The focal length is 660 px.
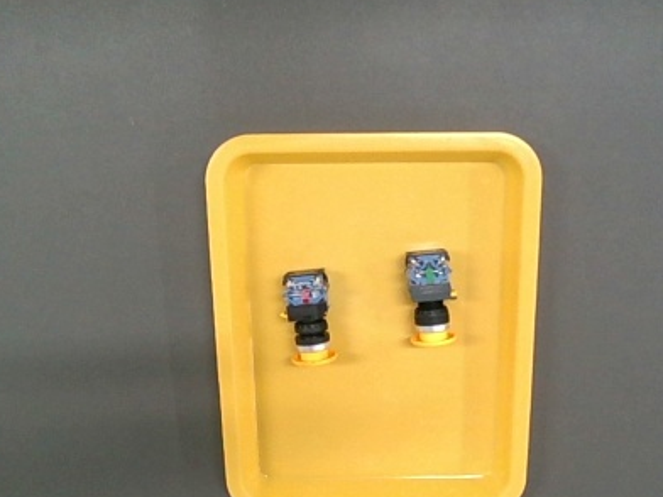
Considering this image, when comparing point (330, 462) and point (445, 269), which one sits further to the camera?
point (330, 462)

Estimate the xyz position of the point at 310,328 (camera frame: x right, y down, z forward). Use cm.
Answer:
(-1.7, 6.7, 53.7)

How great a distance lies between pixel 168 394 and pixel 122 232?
150 millimetres

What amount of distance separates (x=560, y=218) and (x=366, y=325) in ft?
0.613

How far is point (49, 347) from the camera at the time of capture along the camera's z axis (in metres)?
0.587

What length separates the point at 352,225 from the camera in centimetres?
55.3

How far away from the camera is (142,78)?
0.547 metres

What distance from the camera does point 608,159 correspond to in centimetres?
53.3

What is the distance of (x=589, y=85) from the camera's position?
1.725ft

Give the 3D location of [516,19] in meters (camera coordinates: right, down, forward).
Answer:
(0.145, -0.179, 0.522)

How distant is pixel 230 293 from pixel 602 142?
328 mm

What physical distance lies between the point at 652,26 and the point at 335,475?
46.3 centimetres

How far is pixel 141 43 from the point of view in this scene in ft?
1.782

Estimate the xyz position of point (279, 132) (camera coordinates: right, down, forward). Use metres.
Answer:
(-0.041, -0.093, 0.546)

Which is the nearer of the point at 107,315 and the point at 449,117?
the point at 449,117

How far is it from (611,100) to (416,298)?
223 millimetres

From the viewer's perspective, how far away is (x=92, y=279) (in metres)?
0.576

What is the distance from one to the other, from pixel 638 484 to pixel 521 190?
11.85 inches

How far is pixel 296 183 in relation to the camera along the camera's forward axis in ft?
1.805

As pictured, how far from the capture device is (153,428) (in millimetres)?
594

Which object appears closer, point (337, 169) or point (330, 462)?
point (337, 169)
